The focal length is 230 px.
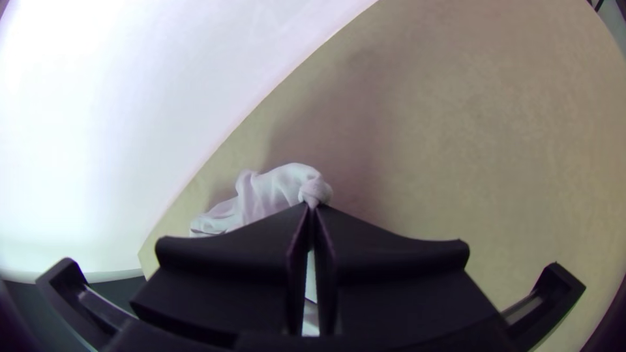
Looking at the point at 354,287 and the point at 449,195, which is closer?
the point at 354,287

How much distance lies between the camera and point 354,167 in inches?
7.47

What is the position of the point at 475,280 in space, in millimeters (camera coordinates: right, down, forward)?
(133, 108, 122)

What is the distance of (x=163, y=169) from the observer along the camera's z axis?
11.81 inches

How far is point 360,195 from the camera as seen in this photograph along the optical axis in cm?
18.4

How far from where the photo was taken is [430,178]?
0.511ft

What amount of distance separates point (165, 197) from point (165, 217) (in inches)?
2.79

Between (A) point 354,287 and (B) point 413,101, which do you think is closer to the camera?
(A) point 354,287

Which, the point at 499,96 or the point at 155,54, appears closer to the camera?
the point at 499,96

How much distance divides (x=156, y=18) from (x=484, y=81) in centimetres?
27.4

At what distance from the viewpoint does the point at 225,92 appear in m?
0.24

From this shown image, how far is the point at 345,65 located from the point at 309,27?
0.06 metres

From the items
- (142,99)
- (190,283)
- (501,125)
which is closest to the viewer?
(190,283)

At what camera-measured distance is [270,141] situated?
241mm

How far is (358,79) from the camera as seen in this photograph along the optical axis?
193mm

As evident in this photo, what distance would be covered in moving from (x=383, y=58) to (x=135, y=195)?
1.452 feet

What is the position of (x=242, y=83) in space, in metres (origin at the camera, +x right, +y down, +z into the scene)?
(-0.080, -0.076, 0.245)

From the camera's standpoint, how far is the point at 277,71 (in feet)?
0.81

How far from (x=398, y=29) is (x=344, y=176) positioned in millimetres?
145

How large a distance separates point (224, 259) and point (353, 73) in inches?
7.55

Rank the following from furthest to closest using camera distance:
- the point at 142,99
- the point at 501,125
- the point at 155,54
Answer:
the point at 142,99, the point at 155,54, the point at 501,125

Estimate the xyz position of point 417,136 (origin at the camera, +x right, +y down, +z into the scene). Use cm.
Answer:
(8.3, -1.0, 16.3)

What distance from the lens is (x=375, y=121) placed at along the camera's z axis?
183 millimetres
